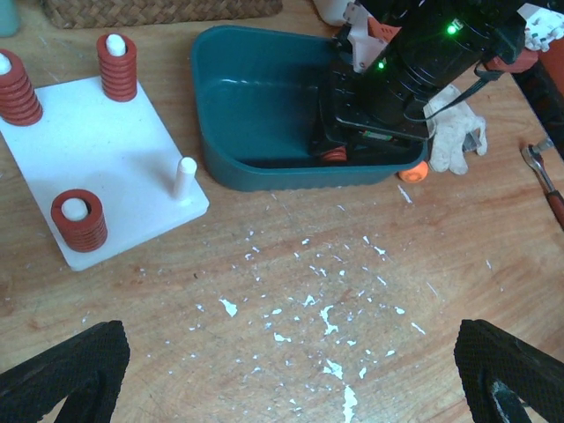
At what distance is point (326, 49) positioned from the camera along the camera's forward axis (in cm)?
38.5

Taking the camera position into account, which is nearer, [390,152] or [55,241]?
[55,241]

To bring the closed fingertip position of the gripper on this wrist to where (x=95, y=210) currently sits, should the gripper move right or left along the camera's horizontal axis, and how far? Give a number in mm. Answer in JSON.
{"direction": "left", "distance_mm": 128}

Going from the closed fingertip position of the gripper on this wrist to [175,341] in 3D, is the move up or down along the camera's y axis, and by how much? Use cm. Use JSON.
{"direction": "down", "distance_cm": 6.7}

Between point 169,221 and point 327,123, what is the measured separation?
162mm

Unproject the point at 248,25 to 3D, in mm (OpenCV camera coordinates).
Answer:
(-50, -242, 434)

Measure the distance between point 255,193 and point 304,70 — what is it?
0.167m

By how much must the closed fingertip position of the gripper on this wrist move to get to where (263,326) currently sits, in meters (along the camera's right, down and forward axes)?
(-0.022, 0.064, 0.209)

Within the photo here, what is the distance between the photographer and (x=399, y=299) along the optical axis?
36.6 centimetres

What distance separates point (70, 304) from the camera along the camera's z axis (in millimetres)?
258

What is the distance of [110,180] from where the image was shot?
28.8cm

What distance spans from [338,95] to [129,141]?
190mm

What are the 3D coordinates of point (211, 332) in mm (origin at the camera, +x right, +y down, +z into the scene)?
(-64, 98, 287)

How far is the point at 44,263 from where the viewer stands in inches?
10.30

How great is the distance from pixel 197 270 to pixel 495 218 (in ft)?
1.331

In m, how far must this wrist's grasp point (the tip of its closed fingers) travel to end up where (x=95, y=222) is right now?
0.183

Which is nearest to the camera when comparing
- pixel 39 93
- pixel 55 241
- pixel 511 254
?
pixel 55 241

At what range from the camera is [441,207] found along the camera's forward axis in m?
0.440

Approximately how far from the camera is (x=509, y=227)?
18.68 inches

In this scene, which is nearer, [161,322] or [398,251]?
[161,322]

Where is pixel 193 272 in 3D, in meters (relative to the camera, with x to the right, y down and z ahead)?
(-0.083, 0.050, 0.300)

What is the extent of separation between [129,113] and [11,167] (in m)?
0.104

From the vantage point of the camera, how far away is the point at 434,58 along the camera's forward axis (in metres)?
0.237

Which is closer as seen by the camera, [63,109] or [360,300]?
[63,109]

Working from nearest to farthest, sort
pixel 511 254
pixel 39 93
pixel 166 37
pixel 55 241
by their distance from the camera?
pixel 55 241 → pixel 39 93 → pixel 166 37 → pixel 511 254

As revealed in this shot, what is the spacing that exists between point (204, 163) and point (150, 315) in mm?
151

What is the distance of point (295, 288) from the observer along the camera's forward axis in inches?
12.92
